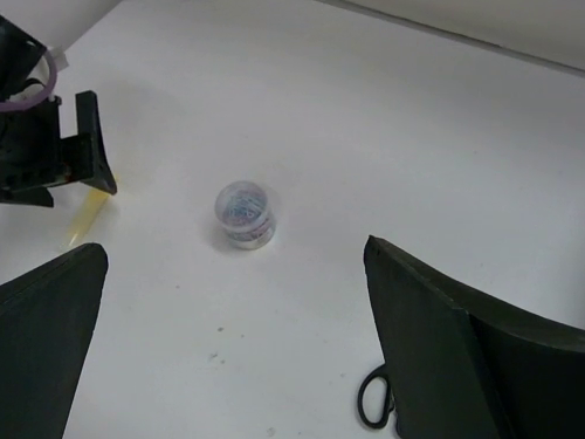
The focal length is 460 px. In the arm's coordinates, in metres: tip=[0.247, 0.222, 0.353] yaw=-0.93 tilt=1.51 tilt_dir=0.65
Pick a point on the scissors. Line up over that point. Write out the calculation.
Scissors: at (363, 418)
Spot straight below the gripper: (317, 426)
Error right in the image ≈ 0.040 m
Error up in the image ≈ 0.004 m
Image right, in the arm's axes = (cos(yaw), sin(yaw)) = (cos(-0.93), sin(-0.93)) = (0.598, -0.802)
Image up, in the arm's axes = (-sin(yaw), cos(yaw)) = (0.802, 0.598)
Move = error right × image right + error up × image up = 0.040 × (0.598, -0.802) + 0.004 × (0.802, 0.598) = (0.027, -0.030) m
Target = tip + move = (0.247, 0.222) + (0.027, -0.030) = (0.274, 0.192) m
Length of the move = √(0.027² + (-0.030)²) = 0.040 m
Lined up before moving (within 0.02 m)? 0.040 ≥ 0.02, so no
